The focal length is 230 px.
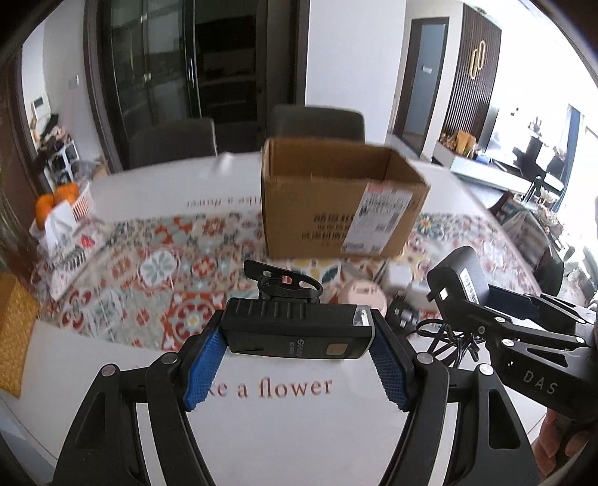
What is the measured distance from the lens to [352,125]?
0.763 meters

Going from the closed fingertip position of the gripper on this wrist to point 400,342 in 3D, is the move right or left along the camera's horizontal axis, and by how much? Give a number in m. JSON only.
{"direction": "right", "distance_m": 0.044}

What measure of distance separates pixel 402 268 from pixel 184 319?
0.345m

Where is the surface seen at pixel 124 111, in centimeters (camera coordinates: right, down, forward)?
(-131.2, -108.7, 111.9)

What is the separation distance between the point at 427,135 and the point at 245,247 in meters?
3.016

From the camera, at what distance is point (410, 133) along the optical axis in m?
3.107

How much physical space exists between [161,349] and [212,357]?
251 millimetres

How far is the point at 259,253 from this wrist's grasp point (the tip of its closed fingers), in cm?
26.8

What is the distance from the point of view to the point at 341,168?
0.413m

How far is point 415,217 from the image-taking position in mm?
320

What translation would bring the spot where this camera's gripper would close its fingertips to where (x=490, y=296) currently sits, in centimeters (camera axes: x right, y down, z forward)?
(16.2, 0.0, 0.7)

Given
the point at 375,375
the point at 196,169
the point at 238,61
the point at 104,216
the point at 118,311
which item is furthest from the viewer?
the point at 238,61

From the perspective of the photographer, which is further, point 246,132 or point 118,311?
point 246,132

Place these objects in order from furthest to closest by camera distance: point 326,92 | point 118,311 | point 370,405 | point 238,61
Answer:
point 238,61 > point 326,92 > point 118,311 > point 370,405

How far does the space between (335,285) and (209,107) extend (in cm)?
346.6

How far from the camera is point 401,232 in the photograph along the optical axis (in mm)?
341

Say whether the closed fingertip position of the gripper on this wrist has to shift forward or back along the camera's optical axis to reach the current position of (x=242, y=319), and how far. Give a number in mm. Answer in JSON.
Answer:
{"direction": "back", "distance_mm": 33}

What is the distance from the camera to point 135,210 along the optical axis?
471 mm

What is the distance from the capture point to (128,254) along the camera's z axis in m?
0.377

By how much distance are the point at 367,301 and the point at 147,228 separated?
461 mm

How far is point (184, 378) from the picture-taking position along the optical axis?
65 millimetres

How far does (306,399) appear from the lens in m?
0.238

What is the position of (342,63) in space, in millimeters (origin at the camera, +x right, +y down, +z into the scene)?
(283, -1162, 1020)

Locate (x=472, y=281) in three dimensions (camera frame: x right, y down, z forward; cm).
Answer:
(13.0, 2.0, 13.2)

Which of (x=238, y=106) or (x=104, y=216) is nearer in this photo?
(x=104, y=216)

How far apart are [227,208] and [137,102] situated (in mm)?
1573

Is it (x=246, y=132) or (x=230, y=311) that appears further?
(x=246, y=132)
